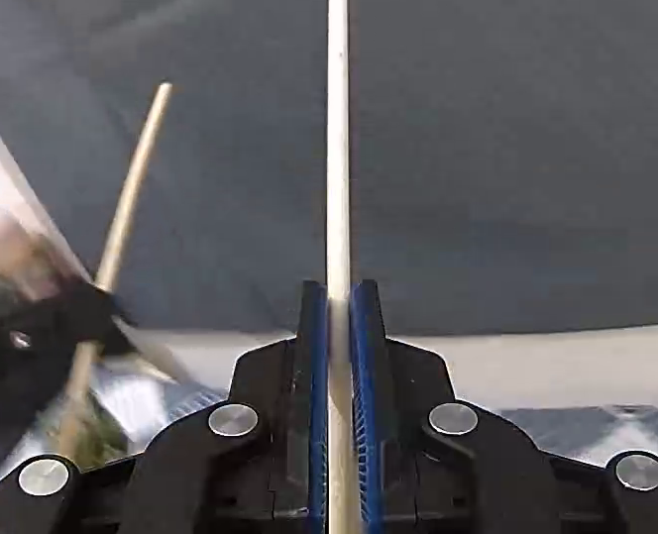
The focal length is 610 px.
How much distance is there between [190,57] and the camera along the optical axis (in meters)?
0.375

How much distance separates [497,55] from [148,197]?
315 millimetres

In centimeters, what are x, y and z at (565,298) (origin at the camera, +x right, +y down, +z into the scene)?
(16.3, 2.7, 40.4)

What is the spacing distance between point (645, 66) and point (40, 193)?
54.8 centimetres

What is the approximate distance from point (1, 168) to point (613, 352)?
598mm

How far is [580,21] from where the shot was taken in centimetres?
26.8

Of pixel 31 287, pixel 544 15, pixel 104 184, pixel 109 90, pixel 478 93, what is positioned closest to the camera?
pixel 544 15

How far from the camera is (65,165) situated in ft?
1.693

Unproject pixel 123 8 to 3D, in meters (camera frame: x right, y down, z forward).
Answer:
(-0.140, -0.169, 0.367)

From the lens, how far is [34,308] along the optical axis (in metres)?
0.183

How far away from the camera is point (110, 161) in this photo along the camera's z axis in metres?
0.485

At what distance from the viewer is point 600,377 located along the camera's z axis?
0.397 meters

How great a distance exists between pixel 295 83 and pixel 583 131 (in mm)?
173

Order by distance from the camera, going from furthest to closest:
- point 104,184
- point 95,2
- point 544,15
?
point 104,184, point 95,2, point 544,15

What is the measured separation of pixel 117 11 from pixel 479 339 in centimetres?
36.0

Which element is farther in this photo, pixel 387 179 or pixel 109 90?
pixel 109 90

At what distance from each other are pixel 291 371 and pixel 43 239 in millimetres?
596

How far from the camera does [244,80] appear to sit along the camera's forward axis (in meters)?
0.372

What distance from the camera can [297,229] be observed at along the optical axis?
1.472ft

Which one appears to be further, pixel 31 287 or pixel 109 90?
pixel 31 287

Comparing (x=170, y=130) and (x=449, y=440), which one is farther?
(x=170, y=130)

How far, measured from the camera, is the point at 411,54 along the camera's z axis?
0.317 m

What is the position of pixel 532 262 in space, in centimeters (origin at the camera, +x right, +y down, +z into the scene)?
(13.4, 0.0, 39.1)
